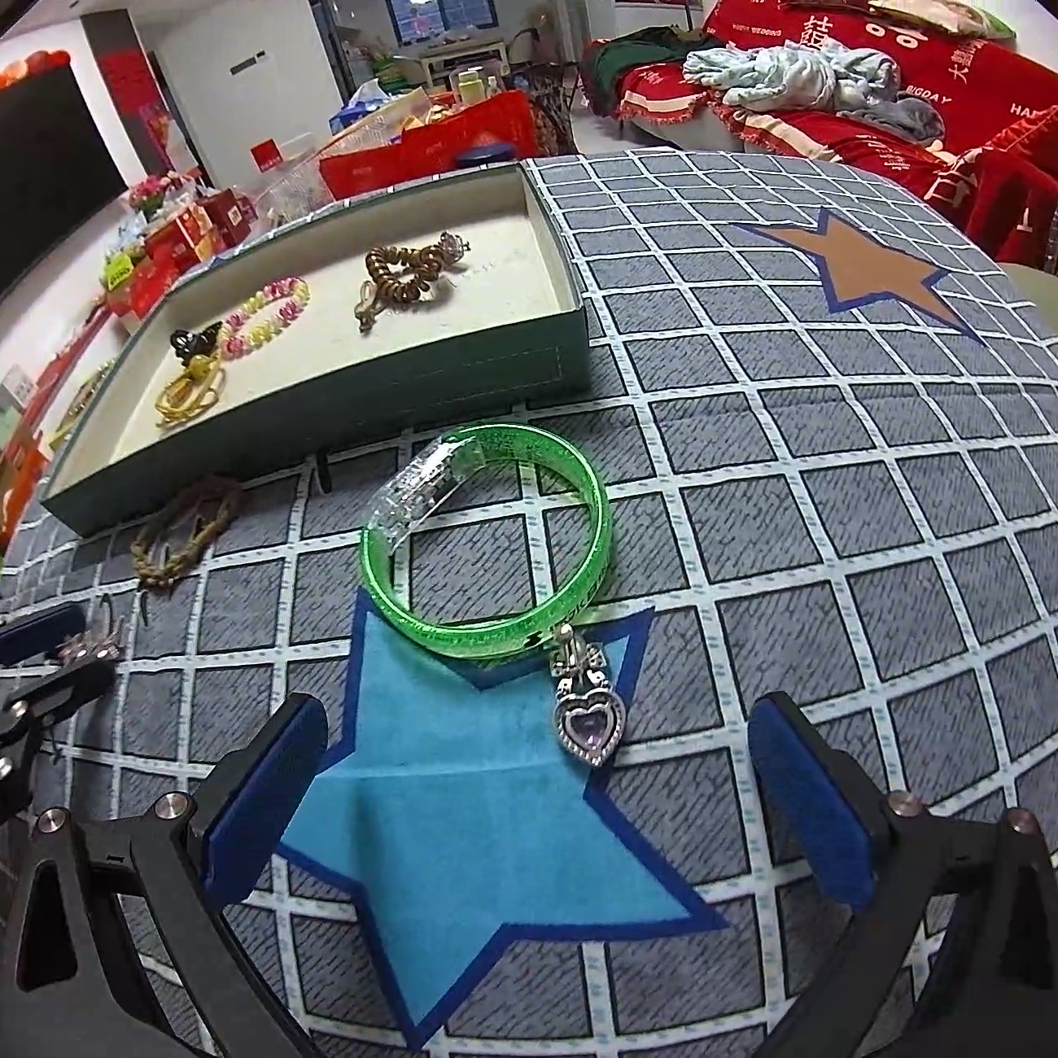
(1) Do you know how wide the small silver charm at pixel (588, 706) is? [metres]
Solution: approx. 0.015 m
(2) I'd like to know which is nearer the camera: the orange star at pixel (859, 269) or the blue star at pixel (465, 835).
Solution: the blue star
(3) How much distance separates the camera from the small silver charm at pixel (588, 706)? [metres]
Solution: approx. 0.118 m
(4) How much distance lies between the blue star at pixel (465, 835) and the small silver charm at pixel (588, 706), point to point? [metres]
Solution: approx. 0.045 m
